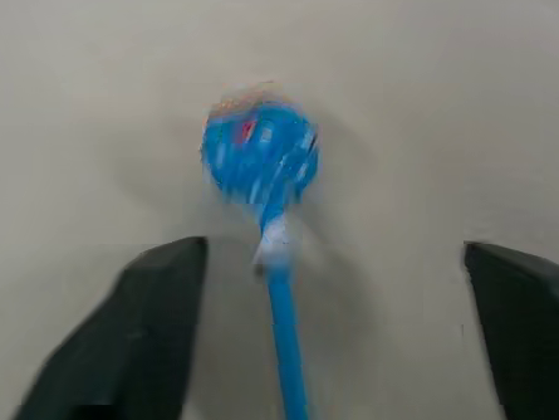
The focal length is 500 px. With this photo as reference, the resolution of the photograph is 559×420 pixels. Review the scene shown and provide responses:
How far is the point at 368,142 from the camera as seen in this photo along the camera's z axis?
0.434 feet

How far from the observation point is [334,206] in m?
0.12

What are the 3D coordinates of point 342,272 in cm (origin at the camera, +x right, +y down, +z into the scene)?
(1.5, 1.5, 11.4)

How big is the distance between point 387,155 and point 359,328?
0.169 ft

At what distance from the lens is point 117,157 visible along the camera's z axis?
0.12 meters

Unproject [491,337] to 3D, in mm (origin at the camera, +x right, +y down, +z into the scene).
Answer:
(38, 23, 85)

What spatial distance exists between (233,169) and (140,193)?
0.03 m

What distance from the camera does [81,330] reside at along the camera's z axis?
69 millimetres

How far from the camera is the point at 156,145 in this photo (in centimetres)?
12.7

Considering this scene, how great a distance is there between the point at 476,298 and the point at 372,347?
25mm

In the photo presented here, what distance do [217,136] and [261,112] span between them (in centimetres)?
1.1

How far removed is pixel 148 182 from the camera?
0.12 metres

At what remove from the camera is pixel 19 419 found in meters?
0.06

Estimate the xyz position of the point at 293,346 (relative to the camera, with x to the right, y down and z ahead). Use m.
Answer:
(0.003, 0.024, 0.087)

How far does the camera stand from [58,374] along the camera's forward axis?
65 millimetres

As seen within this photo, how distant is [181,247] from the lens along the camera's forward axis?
98mm
